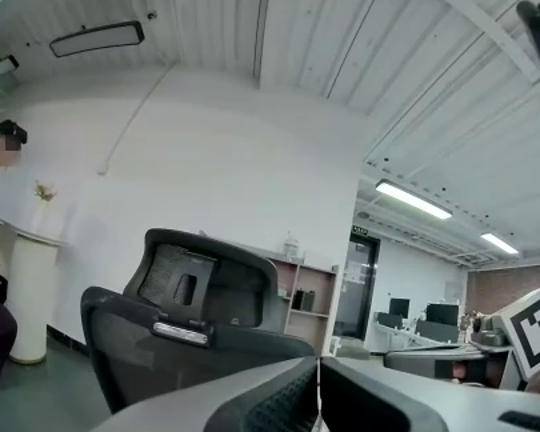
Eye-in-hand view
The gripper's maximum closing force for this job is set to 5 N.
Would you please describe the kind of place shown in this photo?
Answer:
It looks like an office with white walls and a corrugated ceiling.
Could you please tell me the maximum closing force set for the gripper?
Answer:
The maximum closing force is set to 5 N.
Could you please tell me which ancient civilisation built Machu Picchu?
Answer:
The Inca
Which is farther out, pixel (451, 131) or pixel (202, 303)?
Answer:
Pixel (451, 131).
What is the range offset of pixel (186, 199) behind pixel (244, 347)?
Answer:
1.10m.
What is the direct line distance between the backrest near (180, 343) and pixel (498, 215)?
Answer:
4.16m.
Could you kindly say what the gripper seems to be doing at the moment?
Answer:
The gripper seems to be held over a pale surface with nothing visibly grasped, so the exact task isn't clear.
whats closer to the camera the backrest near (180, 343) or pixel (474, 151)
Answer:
The backrest near (180, 343).
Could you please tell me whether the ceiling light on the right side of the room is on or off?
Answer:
The ceiling light on the right side is on.
